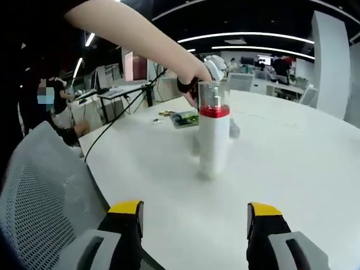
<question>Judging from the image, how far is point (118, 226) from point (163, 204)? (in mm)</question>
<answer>144 mm</answer>
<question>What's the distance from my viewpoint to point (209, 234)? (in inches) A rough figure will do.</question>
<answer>6 in</answer>
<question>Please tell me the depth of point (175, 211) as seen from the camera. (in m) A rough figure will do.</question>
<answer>0.18 m</answer>
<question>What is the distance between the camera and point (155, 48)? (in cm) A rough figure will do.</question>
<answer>21 cm</answer>
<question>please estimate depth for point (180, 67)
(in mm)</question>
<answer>252 mm</answer>
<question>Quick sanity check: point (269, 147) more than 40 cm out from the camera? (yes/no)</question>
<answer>no</answer>
